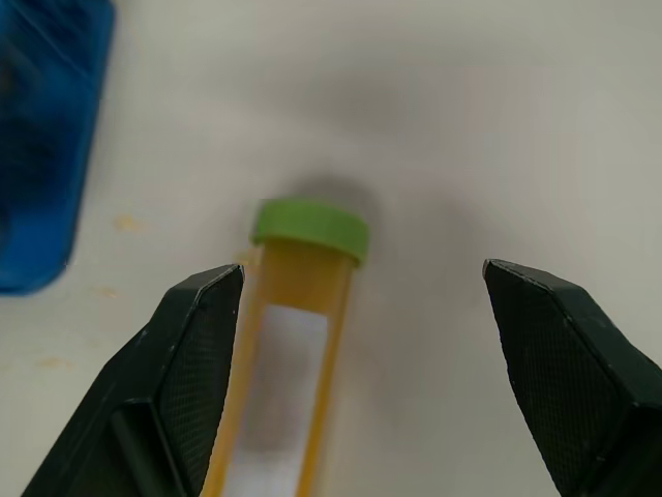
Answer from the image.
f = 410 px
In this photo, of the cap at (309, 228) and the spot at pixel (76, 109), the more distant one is the spot at pixel (76, 109).
